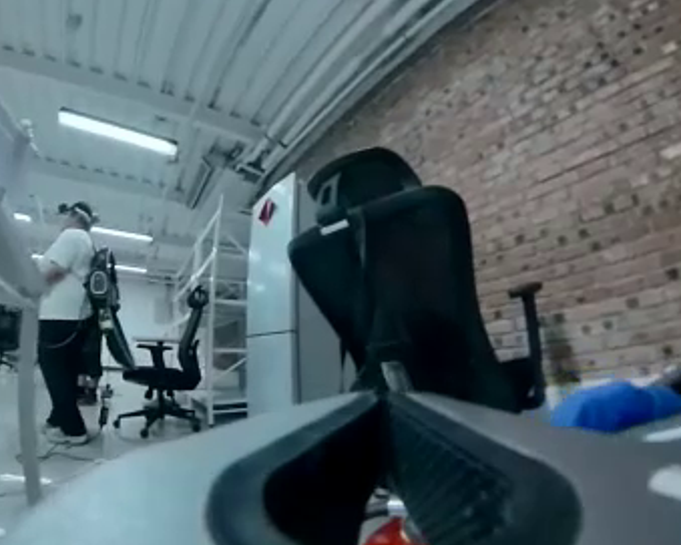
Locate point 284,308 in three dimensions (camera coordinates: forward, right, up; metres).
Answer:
(1.442, -0.268, -0.174)

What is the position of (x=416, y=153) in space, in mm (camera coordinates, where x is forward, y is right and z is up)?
(1669, 451, 707)

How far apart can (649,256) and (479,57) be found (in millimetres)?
1359

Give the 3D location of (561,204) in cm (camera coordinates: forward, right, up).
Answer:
(97.9, 86.1, 25.4)

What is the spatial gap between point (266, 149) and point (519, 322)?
295.3 cm

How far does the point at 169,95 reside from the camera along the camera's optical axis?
8.704 feet

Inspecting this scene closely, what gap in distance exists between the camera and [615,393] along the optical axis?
0.12 metres

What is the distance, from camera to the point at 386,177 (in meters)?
0.64

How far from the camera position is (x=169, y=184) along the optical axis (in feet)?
13.48

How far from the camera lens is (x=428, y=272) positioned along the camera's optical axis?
23.90 inches

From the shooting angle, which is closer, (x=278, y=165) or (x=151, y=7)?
(x=151, y=7)

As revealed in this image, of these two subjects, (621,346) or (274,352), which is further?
(274,352)

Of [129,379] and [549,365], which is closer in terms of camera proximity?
[549,365]

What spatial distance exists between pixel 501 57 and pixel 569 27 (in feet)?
1.27

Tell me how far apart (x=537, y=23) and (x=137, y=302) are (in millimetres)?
5505

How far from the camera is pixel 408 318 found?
66.8cm

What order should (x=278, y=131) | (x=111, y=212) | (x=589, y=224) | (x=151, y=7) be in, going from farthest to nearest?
1. (x=111, y=212)
2. (x=278, y=131)
3. (x=151, y=7)
4. (x=589, y=224)

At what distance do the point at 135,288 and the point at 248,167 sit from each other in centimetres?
270.5

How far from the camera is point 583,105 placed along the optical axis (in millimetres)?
888

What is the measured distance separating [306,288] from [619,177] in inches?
45.63

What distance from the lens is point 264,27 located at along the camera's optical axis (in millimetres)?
1993

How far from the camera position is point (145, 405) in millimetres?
2086

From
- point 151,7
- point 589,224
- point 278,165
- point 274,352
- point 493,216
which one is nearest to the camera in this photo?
point 589,224
